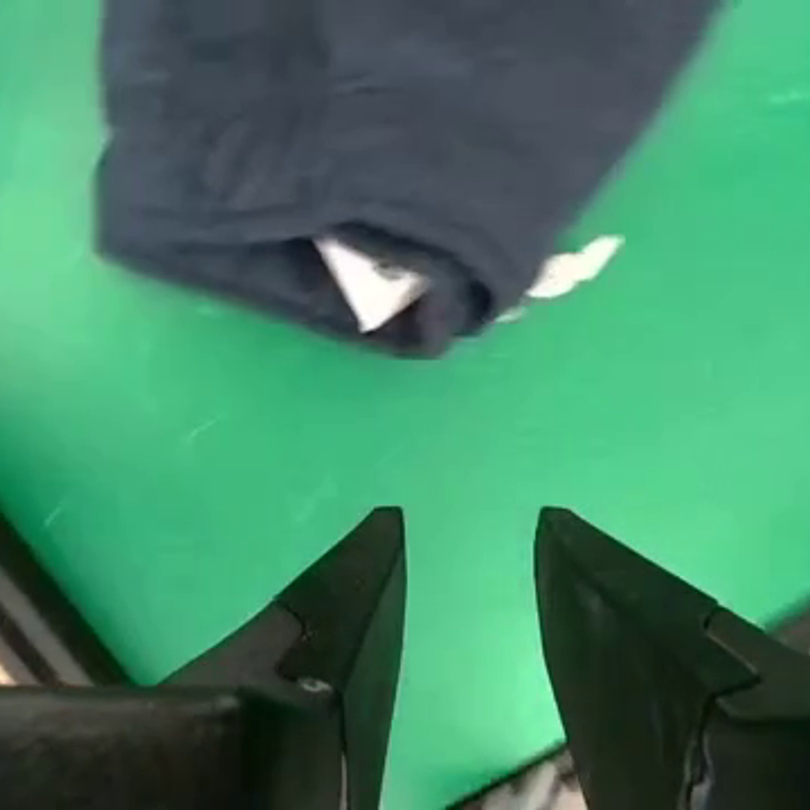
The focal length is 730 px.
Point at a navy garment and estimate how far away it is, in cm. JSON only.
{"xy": [410, 127], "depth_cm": 16.4}
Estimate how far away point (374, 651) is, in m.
0.072
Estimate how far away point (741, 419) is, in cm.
24.7
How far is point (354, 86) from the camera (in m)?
0.166
